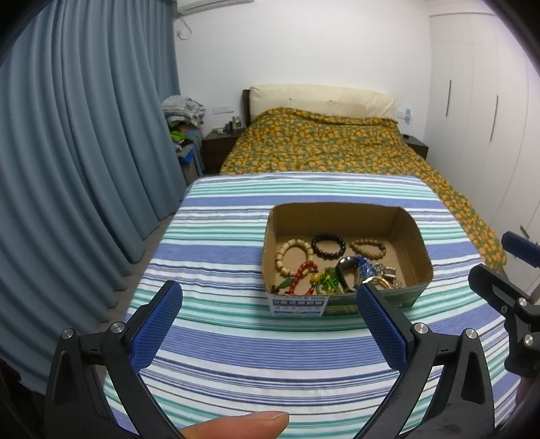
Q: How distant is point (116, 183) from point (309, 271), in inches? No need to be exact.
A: ~58 in
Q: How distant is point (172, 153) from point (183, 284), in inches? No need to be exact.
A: ~66 in
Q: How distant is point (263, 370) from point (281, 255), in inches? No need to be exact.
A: ~9 in
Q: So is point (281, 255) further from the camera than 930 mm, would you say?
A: No
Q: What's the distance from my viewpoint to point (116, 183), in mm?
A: ~1186 mm
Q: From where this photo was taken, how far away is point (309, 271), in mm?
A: ~388 mm
